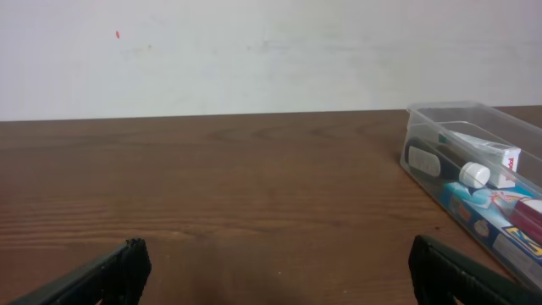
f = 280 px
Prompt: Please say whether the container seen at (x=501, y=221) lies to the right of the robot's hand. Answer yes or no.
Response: yes

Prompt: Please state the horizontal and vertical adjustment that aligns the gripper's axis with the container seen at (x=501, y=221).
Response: right by 24.9 cm; down by 12.5 cm

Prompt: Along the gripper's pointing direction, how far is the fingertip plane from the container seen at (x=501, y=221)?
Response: about 16.3 cm

